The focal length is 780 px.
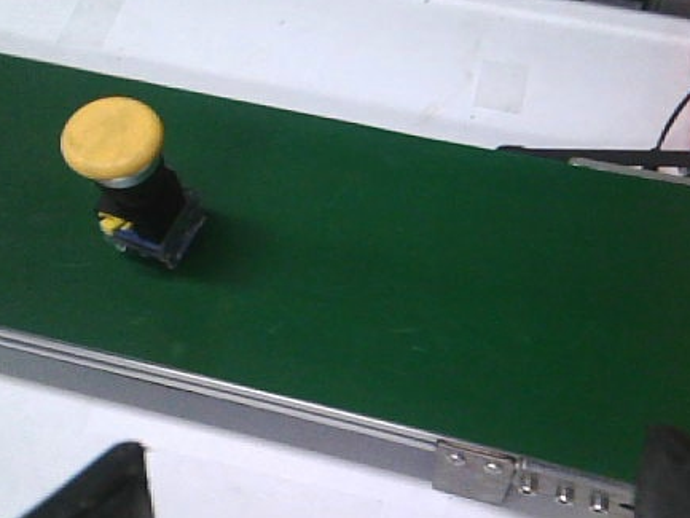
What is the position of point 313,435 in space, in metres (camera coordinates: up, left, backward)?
(-0.087, 0.016, -0.385)

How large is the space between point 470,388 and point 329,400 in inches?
2.34

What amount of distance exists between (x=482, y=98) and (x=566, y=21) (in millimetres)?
89

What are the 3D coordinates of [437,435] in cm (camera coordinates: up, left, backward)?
(-7.2, -3.8, -31.7)

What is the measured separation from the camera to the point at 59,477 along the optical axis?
39.0 centimetres

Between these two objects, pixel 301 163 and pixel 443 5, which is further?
pixel 443 5

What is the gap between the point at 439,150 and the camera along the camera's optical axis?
384mm

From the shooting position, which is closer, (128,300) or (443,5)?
(128,300)

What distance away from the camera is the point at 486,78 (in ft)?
1.641

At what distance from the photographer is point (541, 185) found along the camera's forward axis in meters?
0.370

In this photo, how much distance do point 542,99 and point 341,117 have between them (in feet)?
0.413

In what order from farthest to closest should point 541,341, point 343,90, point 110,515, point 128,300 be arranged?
point 343,90
point 128,300
point 541,341
point 110,515

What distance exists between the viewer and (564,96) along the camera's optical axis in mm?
489

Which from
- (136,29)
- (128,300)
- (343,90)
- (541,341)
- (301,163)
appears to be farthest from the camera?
(136,29)

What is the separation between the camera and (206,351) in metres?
0.339

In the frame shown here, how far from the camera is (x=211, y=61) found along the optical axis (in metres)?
0.522

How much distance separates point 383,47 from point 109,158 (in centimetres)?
26.3

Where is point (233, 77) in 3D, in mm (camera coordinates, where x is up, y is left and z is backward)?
(116, 71, -513)

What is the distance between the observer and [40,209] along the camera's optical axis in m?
0.380

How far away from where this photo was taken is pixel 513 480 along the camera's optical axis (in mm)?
316

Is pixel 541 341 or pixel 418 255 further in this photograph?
pixel 418 255

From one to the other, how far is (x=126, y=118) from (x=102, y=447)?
174 millimetres

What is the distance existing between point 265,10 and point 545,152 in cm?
23.7
